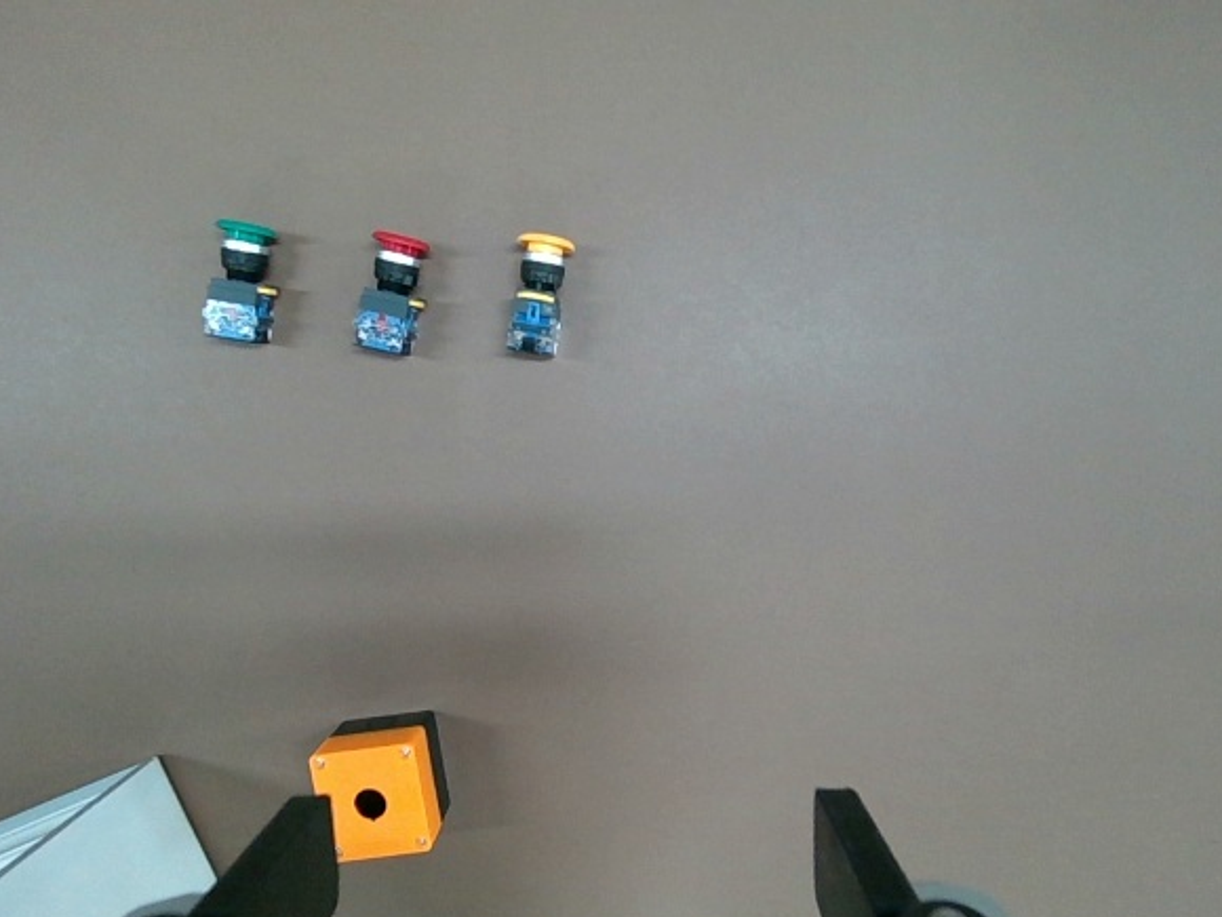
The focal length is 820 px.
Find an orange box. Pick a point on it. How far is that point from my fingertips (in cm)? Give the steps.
Where the fingertips would meet: pixel (575, 806), depth ≈ 16.4 cm
Orange box: pixel (378, 768), depth ≈ 54.3 cm
Forward = object depth - fingertip depth = 54.3 - 16.4 = 37.9 cm
Right of the fingertips ≈ -15.7 cm
Down from the fingertips ≈ 11.3 cm
Total distance = √(forward² + right² + down²) = √(37.9² + (-15.7)² + 11.3²) = 42.6 cm
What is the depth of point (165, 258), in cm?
56.3
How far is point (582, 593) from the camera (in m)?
0.59
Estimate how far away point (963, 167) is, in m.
0.56
